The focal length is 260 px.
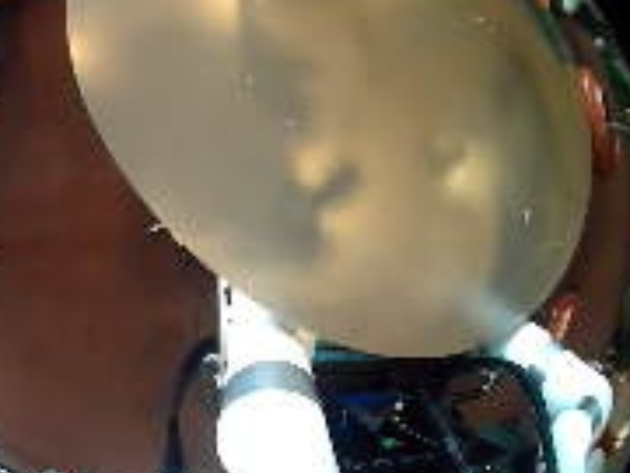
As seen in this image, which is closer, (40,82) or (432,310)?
(432,310)

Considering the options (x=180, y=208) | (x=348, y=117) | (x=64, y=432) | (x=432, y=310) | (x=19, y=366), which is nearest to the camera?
(x=180, y=208)

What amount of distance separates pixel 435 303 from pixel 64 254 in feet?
4.379

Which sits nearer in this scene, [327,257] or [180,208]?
[180,208]

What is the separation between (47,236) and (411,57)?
4.574 ft

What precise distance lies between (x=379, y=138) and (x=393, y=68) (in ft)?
0.252

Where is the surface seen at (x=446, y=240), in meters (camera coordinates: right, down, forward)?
(0.149, 0.002, 0.301)

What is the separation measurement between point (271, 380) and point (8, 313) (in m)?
1.710

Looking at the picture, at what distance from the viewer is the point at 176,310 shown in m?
1.014

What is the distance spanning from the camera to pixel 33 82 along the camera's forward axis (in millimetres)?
616

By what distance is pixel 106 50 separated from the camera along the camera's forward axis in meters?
0.169

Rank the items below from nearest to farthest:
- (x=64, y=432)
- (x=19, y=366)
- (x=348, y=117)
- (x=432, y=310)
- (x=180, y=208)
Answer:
1. (x=180, y=208)
2. (x=348, y=117)
3. (x=432, y=310)
4. (x=19, y=366)
5. (x=64, y=432)

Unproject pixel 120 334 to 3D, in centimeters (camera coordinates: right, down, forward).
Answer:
(-88.9, 47.7, 95.0)

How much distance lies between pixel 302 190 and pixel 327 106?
8.2 cm

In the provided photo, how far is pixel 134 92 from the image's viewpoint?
187mm

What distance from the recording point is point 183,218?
0.222 m

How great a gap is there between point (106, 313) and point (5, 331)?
833 millimetres

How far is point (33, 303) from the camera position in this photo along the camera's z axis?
774 mm

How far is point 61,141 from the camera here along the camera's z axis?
0.724 metres

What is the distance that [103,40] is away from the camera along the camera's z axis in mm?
166

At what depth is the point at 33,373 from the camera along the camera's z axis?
2.673ft

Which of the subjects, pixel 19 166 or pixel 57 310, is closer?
pixel 19 166

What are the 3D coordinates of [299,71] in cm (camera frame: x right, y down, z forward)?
(-0.4, -15.1, 22.7)
